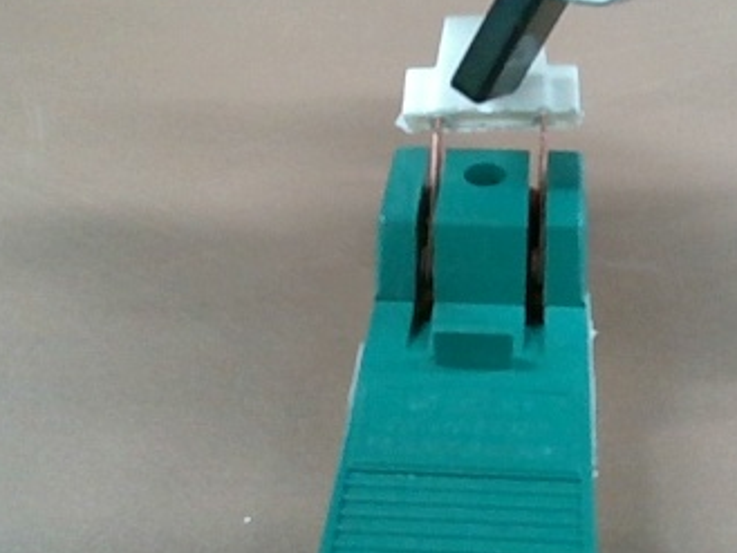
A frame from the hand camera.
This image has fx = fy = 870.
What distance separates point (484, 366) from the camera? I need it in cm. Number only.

15.8

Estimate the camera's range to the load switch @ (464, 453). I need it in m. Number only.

0.144

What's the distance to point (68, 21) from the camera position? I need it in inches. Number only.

14.8

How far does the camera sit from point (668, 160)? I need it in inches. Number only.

10.3

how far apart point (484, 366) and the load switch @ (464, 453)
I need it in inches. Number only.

0.8

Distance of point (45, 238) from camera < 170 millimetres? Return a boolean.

False

